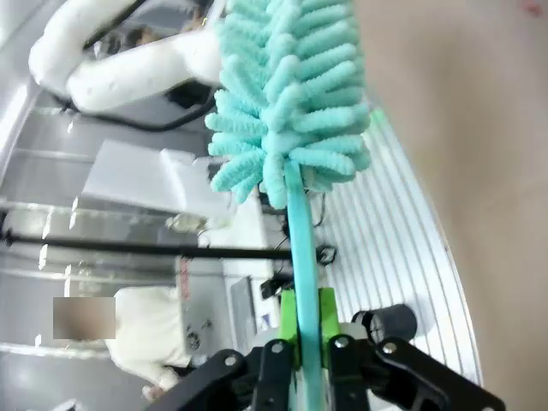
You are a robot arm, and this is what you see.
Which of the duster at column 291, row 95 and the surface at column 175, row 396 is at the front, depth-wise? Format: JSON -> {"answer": "surface at column 175, row 396"}
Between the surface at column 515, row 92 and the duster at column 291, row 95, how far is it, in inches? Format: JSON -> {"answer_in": 11.0}
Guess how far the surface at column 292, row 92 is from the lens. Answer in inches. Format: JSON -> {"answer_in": 4.7}
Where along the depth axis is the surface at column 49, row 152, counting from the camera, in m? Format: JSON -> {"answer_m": 2.291}
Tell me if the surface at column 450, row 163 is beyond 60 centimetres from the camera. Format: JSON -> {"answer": false}
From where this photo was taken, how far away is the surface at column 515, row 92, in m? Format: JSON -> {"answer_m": 0.226}
